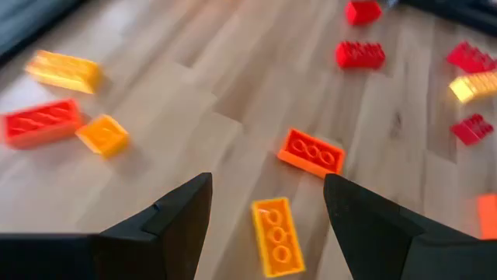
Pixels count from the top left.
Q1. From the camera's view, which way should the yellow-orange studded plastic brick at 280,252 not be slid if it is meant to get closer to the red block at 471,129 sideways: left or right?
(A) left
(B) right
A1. A

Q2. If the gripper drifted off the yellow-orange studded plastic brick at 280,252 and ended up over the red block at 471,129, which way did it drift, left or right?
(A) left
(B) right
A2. B

